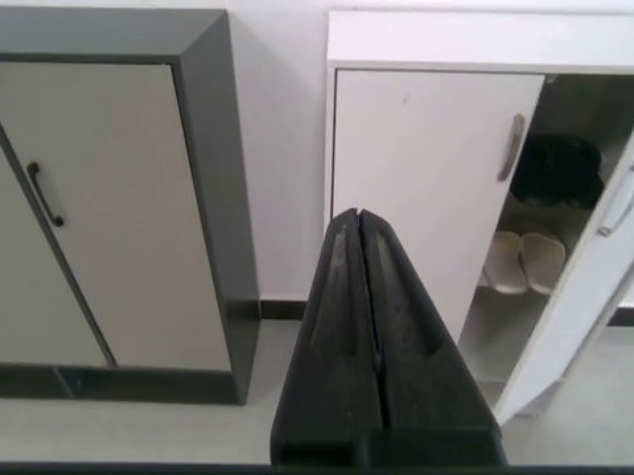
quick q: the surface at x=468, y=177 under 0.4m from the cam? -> no
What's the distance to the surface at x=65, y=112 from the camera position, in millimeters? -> 554mm
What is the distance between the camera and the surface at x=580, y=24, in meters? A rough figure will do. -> 0.63m
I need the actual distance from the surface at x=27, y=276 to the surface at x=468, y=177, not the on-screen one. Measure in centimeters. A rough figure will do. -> 72cm
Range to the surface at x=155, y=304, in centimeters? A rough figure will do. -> 77cm
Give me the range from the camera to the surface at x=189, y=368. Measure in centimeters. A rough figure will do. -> 89cm
